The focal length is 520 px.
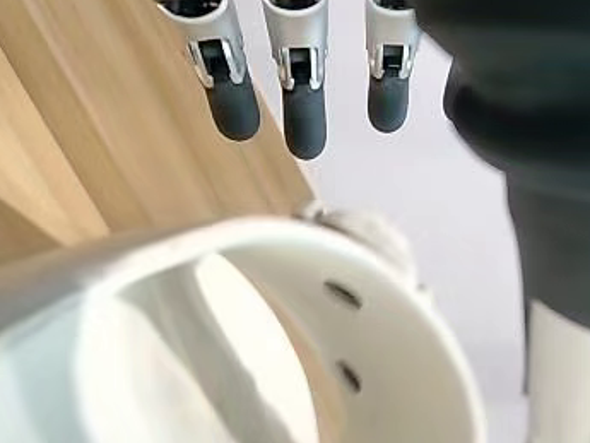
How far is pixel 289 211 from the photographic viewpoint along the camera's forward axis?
0.564 ft

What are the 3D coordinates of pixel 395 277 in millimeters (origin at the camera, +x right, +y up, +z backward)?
(19, -10, -93)

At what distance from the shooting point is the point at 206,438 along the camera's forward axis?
0.10m

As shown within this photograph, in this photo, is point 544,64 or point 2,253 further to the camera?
point 2,253

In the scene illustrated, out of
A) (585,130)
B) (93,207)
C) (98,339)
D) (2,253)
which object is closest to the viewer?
(585,130)

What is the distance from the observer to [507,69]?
0.06 meters

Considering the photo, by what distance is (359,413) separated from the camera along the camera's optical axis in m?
0.10

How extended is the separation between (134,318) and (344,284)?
0.04 metres

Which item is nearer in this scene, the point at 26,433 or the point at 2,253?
the point at 26,433

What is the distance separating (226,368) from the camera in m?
0.10

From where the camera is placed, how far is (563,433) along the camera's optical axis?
0.08 m

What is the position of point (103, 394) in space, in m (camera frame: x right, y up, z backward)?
(-0.029, -0.027, -0.083)

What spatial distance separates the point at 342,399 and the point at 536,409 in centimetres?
4.3

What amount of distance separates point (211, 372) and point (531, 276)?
0.203 feet

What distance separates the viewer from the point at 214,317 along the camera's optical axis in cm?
10.3

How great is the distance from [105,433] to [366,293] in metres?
0.05

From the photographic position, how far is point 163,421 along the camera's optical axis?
0.09 metres

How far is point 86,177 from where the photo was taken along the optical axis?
160 millimetres

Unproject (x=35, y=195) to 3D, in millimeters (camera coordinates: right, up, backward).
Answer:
(-69, 7, -145)

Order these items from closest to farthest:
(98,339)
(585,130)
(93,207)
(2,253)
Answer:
(585,130), (98,339), (2,253), (93,207)

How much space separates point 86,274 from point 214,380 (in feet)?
0.11

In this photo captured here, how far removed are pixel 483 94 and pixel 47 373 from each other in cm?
7.1
